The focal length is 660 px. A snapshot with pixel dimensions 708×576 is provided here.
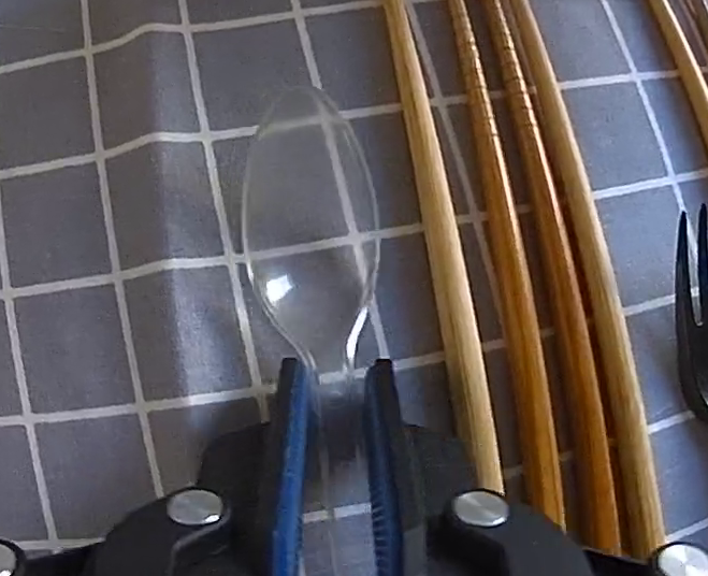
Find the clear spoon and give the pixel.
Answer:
[313,205]

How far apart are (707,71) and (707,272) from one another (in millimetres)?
54

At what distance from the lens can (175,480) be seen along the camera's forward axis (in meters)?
0.124

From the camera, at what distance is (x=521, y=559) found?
2.84 inches

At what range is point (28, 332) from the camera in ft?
0.414

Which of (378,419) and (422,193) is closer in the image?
(378,419)

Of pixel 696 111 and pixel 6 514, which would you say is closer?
pixel 6 514

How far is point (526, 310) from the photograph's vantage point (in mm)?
132

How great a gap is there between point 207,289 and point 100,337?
0.025 meters

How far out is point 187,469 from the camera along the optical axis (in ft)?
0.410

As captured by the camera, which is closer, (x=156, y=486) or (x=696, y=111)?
(x=156, y=486)

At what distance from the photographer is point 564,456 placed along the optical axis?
0.132m

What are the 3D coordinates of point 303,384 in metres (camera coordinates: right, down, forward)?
(-0.009, 0.017, 0.117)

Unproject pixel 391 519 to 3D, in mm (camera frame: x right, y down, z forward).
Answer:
(5, 31, 84)

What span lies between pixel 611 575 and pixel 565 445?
0.061 m

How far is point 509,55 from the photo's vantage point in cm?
14.1

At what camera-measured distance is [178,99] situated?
0.445ft

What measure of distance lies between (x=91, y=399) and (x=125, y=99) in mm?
65
